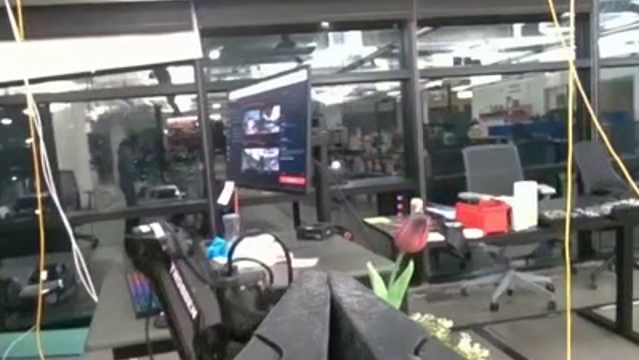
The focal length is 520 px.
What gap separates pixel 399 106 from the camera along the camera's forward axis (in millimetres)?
3828

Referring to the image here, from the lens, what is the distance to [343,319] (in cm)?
8.4

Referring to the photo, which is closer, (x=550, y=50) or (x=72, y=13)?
(x=72, y=13)

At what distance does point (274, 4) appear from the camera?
11.721 feet

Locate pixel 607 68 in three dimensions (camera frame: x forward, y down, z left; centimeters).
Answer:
(467.7, -96.5, -248.5)

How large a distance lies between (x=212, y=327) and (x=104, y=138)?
3120 millimetres

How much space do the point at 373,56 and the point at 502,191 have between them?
1.323 metres

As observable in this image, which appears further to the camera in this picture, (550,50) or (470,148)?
(550,50)

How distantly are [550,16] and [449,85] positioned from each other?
3.118ft

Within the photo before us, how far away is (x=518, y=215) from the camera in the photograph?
259.5 centimetres

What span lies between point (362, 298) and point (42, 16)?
3.841 m

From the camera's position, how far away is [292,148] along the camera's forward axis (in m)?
1.349

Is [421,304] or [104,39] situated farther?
[421,304]

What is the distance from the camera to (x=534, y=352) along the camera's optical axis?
3.019m

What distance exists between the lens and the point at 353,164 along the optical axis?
12.382 feet

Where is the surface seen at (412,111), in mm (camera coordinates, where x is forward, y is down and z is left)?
(3789, -489, -657)

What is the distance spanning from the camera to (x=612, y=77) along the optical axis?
15.407ft

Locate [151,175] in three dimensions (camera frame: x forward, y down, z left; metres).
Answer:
(3.514, -0.032, 1.166)

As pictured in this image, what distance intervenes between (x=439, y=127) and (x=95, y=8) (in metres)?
2.563

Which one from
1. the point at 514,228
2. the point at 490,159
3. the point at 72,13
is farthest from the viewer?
the point at 490,159

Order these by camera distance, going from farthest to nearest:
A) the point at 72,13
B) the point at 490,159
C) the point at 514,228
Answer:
the point at 490,159 → the point at 72,13 → the point at 514,228

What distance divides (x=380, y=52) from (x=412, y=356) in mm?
3854

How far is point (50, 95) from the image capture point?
3349mm
